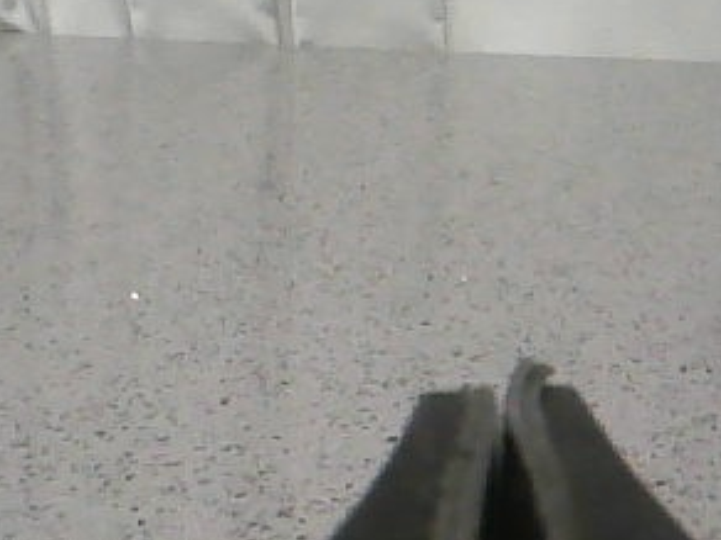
Question: What's the z-distance of the spot at pixel (569, 294) from the camera? I need it in inches.
Answer: 15.2in

Question: Report the depth difference of the spot at pixel (55, 30) with respect to the spot at pixel (453, 528). I need it in inches.
Answer: 25.3in

Question: how far past the spot at pixel (675, 496) is the spot at pixel (109, 361), depth-wise
I need it in inches.
Answer: 2.7in

Question: In this picture, how far from the camera is the spot at pixel (712, 55)? I need it in inches.
Answer: 26.2in

Question: What depth does the camera see the spot at pixel (455, 329) at? I need it in inches.
Answer: 14.5in

